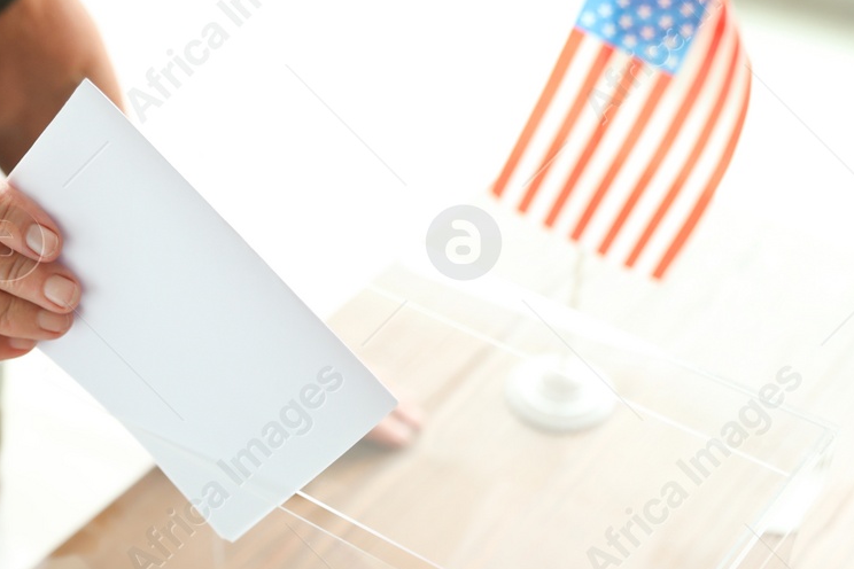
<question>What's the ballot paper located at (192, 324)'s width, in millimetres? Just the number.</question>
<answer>93</answer>
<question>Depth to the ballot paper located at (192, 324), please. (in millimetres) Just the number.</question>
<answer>843</answer>
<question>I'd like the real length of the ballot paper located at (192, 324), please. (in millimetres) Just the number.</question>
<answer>190</answer>
